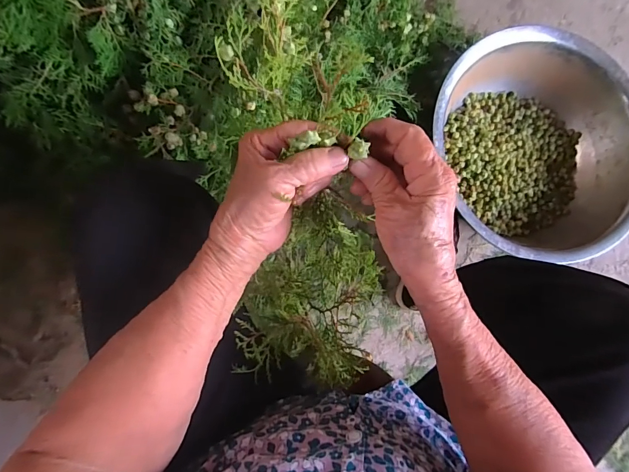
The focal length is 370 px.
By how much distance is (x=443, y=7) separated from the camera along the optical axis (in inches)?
31.21

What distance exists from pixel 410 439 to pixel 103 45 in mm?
650

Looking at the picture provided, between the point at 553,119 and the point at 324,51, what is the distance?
54.5cm

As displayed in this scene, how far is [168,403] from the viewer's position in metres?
0.266

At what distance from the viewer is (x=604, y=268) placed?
775mm

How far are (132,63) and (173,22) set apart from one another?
94 mm

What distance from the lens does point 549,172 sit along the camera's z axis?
76.1 centimetres

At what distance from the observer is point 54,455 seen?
0.810ft

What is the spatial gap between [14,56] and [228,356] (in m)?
0.563

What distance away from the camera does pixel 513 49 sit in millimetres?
692

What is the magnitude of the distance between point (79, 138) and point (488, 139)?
75.4 centimetres

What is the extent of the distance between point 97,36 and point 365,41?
407mm

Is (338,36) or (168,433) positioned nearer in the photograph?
(168,433)

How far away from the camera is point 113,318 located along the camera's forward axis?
0.319 meters

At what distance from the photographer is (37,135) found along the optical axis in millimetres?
621

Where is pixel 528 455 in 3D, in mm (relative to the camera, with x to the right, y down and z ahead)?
(149, 153, 243)

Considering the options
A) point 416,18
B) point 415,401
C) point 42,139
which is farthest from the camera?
point 416,18

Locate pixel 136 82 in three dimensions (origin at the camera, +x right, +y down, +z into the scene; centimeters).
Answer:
(-28.3, -24.6, 62.7)

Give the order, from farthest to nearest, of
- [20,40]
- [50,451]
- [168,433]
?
[20,40]
[168,433]
[50,451]

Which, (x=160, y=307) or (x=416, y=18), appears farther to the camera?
(x=416, y=18)

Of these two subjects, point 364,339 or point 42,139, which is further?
point 364,339

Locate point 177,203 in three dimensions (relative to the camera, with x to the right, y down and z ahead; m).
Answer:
(-0.128, -0.031, 0.366)

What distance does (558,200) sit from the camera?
0.760 m
